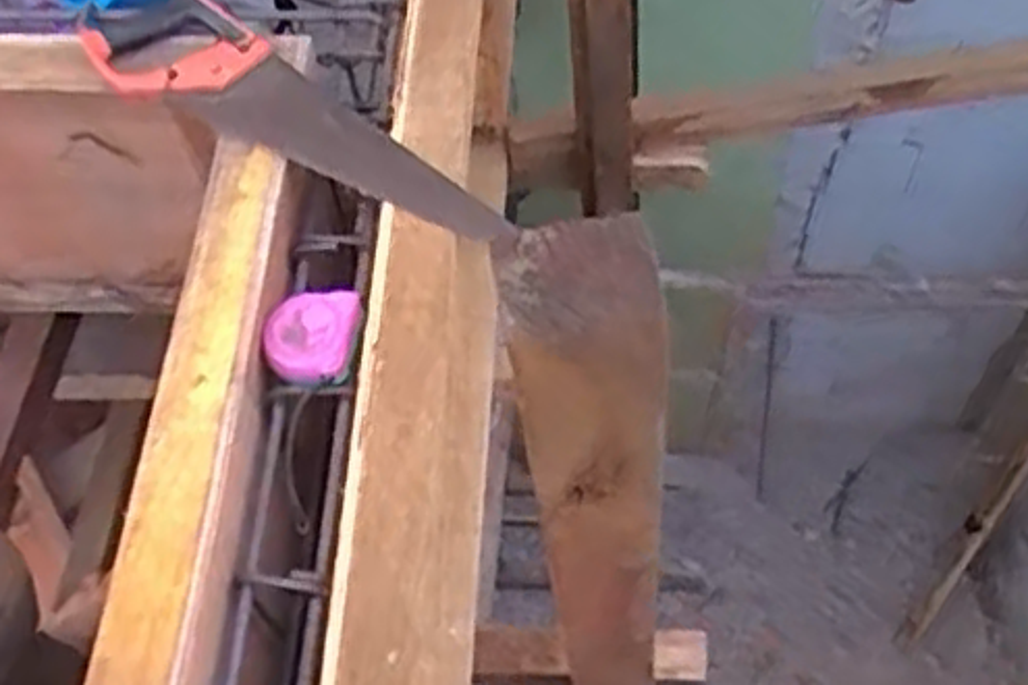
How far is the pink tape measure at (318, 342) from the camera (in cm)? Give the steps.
Edges: (262, 337), (357, 337)
Real size: about 8.1 cm
Size in the image = 357 - 262 = 95 px
Focal length: about 1200 px
Depth = focal length * real size / size in the image = 1200 * 8.1 / 95 = 102.3 cm
